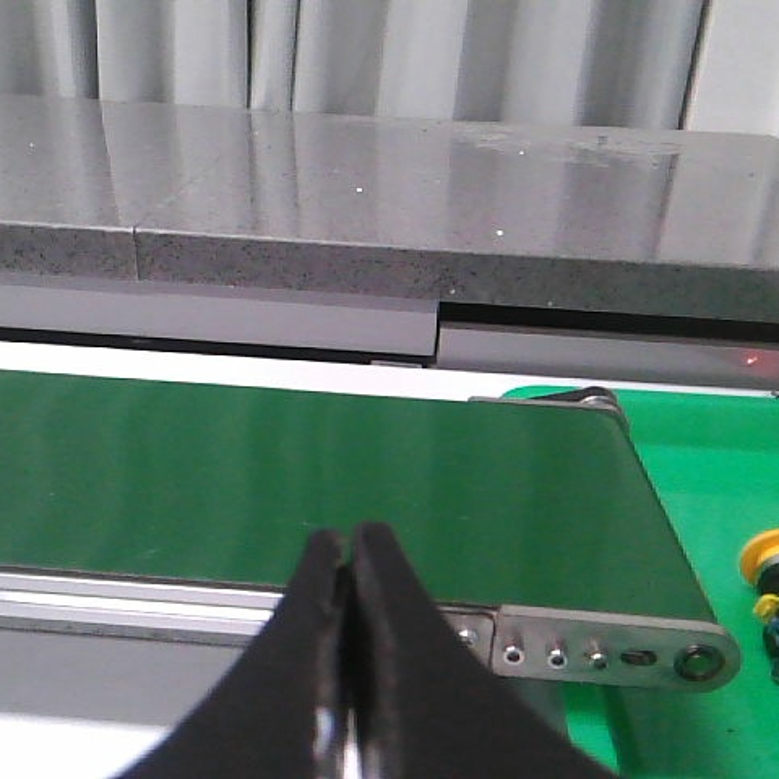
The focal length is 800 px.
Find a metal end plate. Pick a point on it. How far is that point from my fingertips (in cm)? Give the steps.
Where the fingertips would meet: at (363, 590), depth: about 11.7 cm
Metal end plate: at (607, 645), depth: about 27.0 cm
Forward = object depth - fingertip depth = 27.0 - 11.7 = 15.3 cm
Right of the fingertips: about 8.6 cm
Down from the fingertips: about 6.0 cm
Distance = sqrt(forward^2 + right^2 + down^2) = sqrt(15.3^2 + 8.6^2 + 6.0^2) = 18.5 cm
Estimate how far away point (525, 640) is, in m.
0.271
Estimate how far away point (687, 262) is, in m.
0.555
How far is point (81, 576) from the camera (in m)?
0.283
